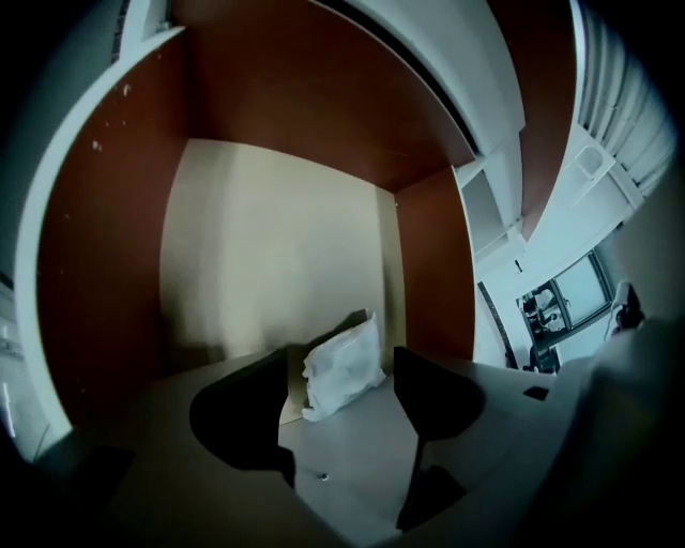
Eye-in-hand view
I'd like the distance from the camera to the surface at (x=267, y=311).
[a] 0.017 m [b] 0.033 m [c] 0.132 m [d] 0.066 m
[c]
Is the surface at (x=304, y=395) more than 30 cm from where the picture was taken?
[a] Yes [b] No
[b]
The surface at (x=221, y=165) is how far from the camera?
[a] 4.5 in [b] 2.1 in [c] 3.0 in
[a]
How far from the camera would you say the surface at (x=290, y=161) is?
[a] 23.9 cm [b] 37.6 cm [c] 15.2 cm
[c]
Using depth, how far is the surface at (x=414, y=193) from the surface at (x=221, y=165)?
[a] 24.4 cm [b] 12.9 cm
[a]
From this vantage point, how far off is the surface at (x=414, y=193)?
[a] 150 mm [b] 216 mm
[b]
